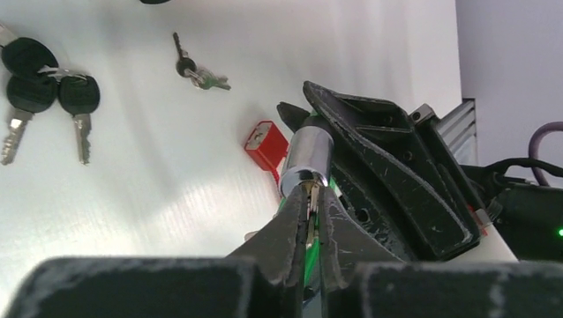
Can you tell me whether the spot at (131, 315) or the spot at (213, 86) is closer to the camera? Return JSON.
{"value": "spot at (131, 315)"}
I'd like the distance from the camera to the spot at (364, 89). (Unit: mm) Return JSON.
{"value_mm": 457}
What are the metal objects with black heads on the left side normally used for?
They are normally used for opening and closing locks.
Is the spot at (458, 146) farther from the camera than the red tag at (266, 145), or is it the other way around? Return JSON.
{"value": "spot at (458, 146)"}
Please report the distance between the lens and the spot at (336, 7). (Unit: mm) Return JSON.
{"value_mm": 404}
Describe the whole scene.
A white surface is seen from a camera on a gripper, with black gripper parts on the right and at the bottom. Bunches of keys lie on the surface to the left and near the top. Close to the gripper there is a small red block-like object and a shiny silver cylinder.
